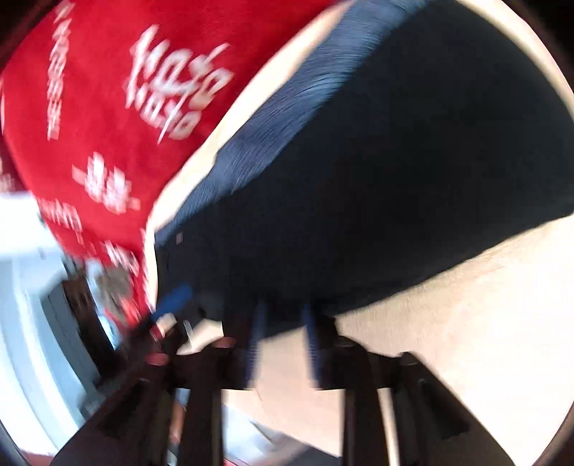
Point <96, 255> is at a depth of 39.9 inches.
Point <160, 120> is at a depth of 9.7 inches.
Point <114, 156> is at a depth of 12.2 inches.
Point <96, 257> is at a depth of 40.9 inches.
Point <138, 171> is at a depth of 14.0 inches.
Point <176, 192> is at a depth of 16.2 inches.
